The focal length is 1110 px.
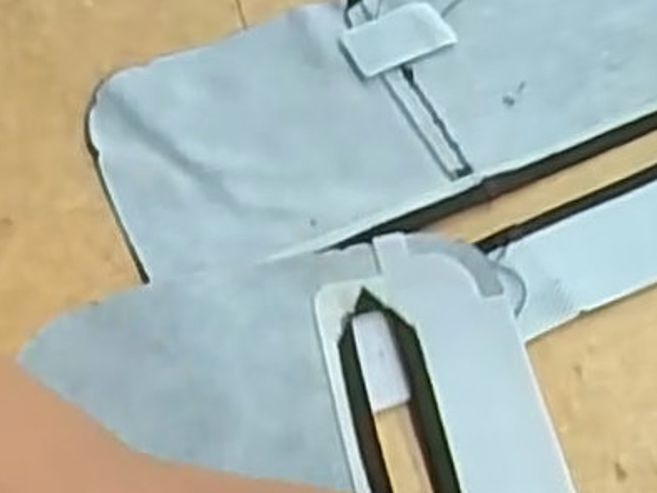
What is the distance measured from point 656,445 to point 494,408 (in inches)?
1.66

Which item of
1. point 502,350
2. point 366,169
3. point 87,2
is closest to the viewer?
point 502,350

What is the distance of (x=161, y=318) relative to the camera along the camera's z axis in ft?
0.959

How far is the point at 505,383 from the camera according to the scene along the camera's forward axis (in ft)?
0.934

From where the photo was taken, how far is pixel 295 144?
0.324 metres

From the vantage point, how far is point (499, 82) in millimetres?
333

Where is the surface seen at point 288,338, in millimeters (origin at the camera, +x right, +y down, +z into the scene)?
(-10, 24, 290)

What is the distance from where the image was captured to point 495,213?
313 millimetres

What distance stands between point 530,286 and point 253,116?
9.7 cm

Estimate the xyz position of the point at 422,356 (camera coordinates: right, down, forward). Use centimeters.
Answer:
(2.5, 2.9, 29.1)

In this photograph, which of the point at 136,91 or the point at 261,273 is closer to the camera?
the point at 261,273

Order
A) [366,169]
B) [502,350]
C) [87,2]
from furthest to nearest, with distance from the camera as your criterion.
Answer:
[87,2], [366,169], [502,350]

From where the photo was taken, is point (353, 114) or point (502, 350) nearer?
point (502, 350)

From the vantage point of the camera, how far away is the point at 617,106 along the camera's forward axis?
1.081ft

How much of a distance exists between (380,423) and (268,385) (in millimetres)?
30

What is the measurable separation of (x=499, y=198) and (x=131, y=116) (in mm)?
110

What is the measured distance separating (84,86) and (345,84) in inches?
3.07

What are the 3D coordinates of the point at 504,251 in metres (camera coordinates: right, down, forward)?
(0.048, 0.001, 0.304)

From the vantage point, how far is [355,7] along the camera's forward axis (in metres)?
0.347

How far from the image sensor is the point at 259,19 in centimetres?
35.0

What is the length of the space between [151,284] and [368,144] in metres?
0.076

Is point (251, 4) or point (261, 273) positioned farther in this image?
point (251, 4)

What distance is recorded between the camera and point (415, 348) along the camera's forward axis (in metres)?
0.292
